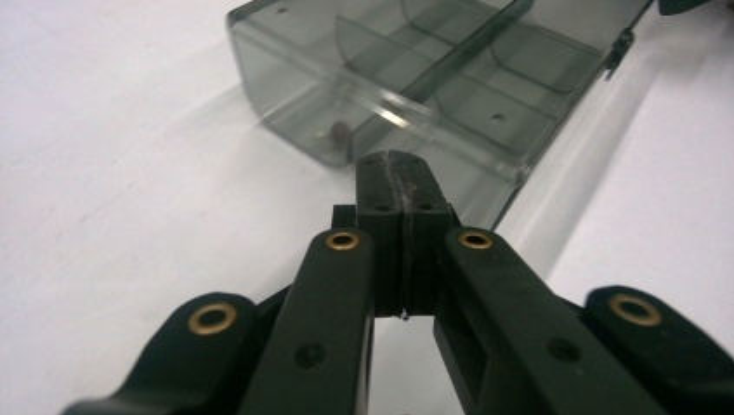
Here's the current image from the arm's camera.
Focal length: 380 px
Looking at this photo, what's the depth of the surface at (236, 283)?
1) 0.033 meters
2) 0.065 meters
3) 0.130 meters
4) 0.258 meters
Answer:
3)
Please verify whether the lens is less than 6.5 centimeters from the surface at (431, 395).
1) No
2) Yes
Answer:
1)
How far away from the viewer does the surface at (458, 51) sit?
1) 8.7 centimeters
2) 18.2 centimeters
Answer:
2)
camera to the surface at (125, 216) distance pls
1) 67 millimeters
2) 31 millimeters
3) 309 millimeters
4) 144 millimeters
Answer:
4)
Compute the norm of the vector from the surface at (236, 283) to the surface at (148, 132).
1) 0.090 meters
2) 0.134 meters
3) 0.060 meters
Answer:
1)
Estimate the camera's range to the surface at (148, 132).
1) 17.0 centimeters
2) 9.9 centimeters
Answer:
1)
